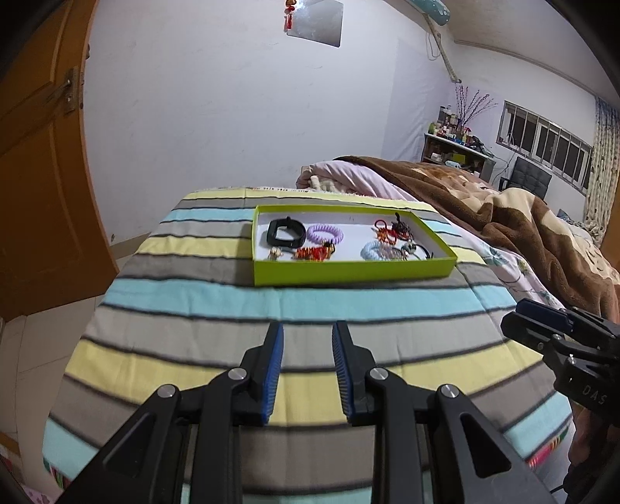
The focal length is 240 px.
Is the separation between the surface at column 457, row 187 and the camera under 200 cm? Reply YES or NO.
YES
